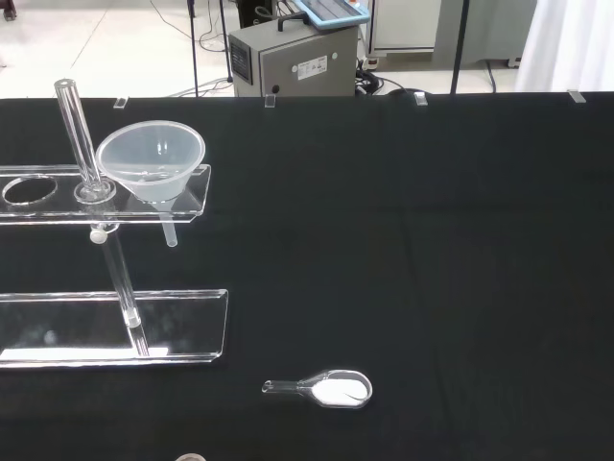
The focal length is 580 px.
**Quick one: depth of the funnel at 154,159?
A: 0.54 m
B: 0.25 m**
A

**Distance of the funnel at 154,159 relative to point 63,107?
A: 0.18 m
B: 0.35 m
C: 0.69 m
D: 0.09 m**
D

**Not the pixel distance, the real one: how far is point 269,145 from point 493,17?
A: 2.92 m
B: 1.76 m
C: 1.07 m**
B

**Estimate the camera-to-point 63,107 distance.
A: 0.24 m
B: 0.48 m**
B

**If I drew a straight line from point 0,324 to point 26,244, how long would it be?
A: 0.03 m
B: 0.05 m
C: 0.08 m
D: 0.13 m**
D

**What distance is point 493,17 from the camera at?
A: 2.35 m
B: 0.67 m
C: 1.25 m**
A

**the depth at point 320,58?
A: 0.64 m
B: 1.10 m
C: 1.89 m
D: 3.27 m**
C

